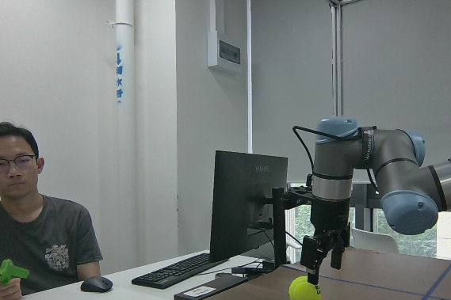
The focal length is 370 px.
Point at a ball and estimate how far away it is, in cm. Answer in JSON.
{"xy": [305, 292], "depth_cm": 73.5}
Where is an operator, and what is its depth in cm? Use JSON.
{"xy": [43, 226], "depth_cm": 127.9}
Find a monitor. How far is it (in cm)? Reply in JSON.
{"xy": [250, 194], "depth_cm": 119.6}
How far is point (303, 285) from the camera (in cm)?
74.4
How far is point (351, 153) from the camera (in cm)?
64.0
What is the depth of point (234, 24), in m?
2.797
